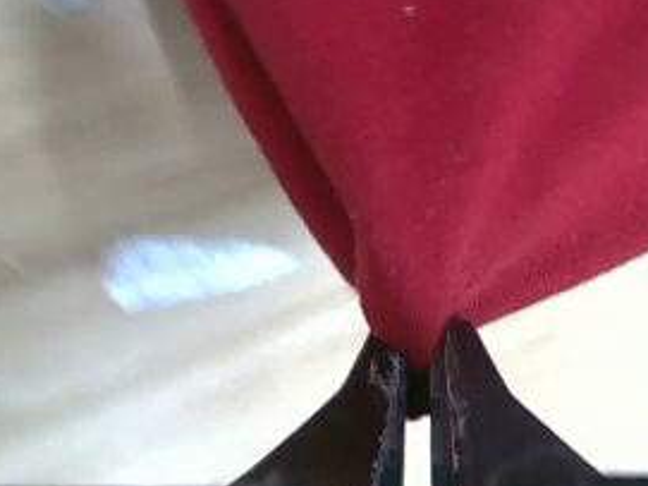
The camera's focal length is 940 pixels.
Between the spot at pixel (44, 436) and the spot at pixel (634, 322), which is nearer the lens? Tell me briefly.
The spot at pixel (44, 436) is closer.
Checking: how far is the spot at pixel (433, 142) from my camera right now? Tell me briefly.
Close to 145mm.
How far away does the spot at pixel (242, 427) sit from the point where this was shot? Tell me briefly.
Its depth is about 198mm.
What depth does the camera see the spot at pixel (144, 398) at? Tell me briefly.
Looks like 185mm.
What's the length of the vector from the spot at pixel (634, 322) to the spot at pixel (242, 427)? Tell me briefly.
They're about 108mm apart.
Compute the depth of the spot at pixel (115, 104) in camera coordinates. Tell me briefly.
Somewhere near 163mm.
